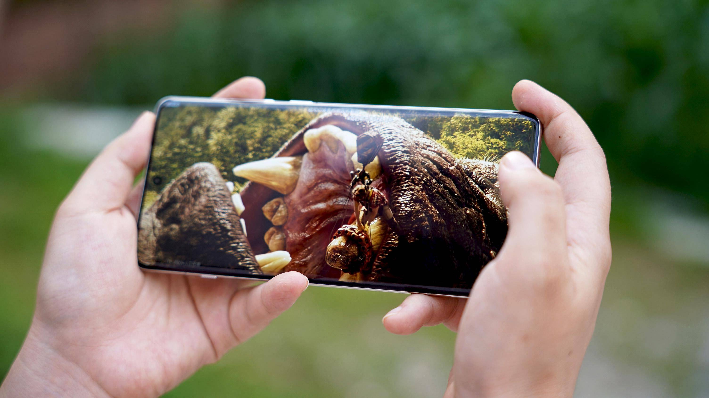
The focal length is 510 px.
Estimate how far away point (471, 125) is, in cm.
19.8
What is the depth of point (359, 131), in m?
0.20
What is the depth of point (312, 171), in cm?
20.5
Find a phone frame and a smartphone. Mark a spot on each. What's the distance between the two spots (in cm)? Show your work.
Phone frame: pixel (329, 107), depth: about 21.3 cm
Smartphone: pixel (327, 193), depth: about 20.1 cm
Gap in the image plane: about 3.6 cm
Depth gap = 21.3 - 20.1 = 1.2 cm
Distance = sqrt(gap in the image plane^2 + depth gap^2) = sqrt(3.6^2 + 1.2^2) = 3.8 cm
